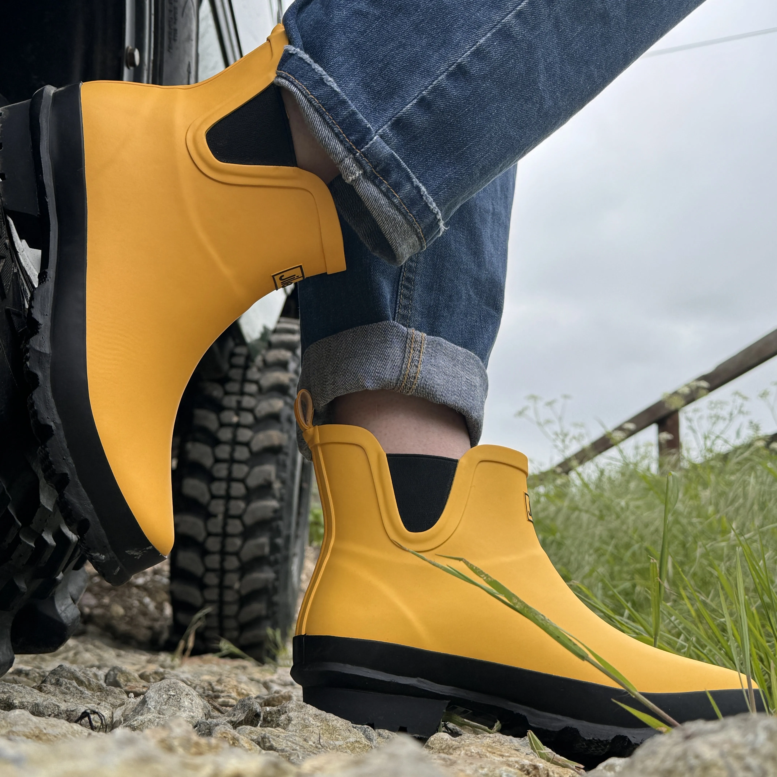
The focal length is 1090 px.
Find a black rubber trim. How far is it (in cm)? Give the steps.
Position in the image: (71, 360)
Endpoints: (51, 92), (106, 578)
Apparent size = sqrt((106 - 51)^2 + (578 - 92)^2) = 489 px
Physical size: about 26.4 cm
Depth = focal length * physical size / apparent size = 1090 * 26.4 / 489 = 58.8 cm
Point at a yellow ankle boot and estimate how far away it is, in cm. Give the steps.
Position in the image: (151, 273)
Endpoints: (92, 561), (279, 25)
Apparent size = sqrt((279 - 92)^2 + (561 - 25)^2) = 568 px
Physical size: about 32.7 cm
Depth = focal length * physical size / apparent size = 1090 * 32.7 / 568 = 62.8 cm
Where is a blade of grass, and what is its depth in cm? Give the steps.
Position in the image: (545, 627)
Endpoints: (406, 548), (678, 725)
Apparent size = sqrt((678 - 406)^2 + (725 - 548)^2) = 325 px
Physical size: about 15.1 cm
Depth = focal length * physical size / apparent size = 1090 * 15.1 / 325 = 50.6 cm
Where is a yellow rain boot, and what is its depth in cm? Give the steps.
Position in the image: (453, 625)
Endpoints: (326, 534), (742, 712)
Apparent size = sqrt((742 - 326)^2 + (712 - 534)^2) = 452 px
Physical size: about 28.2 cm
Depth = focal length * physical size / apparent size = 1090 * 28.2 / 452 = 68.0 cm
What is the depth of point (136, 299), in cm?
62.5
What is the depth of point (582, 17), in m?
0.619
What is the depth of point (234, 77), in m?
0.636
